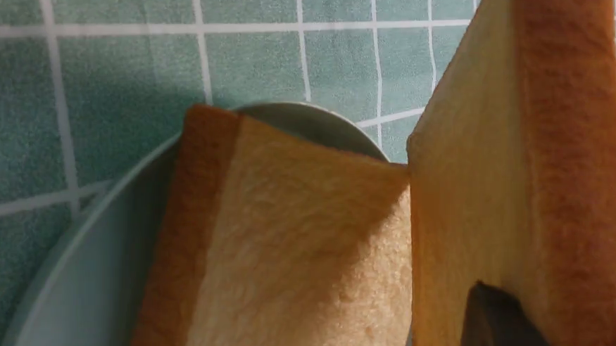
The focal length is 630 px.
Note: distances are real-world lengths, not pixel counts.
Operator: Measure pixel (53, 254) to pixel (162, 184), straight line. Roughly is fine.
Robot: 3 cm
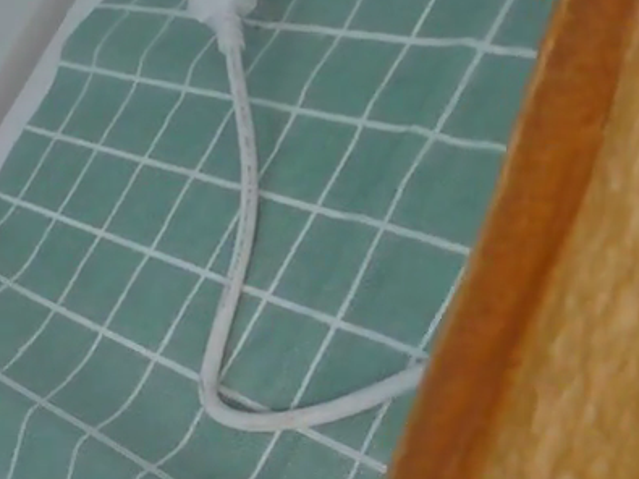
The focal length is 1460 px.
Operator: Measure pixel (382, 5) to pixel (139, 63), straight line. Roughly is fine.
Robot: 19 cm
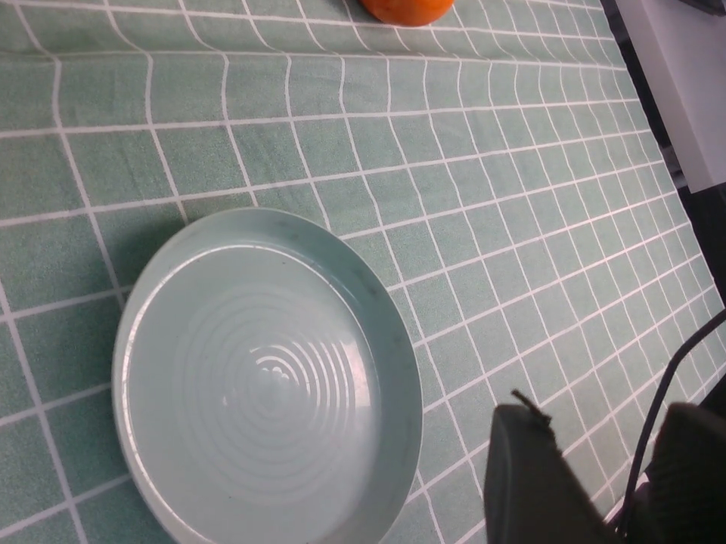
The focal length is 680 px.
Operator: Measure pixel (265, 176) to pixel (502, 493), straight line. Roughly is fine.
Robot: 34 cm
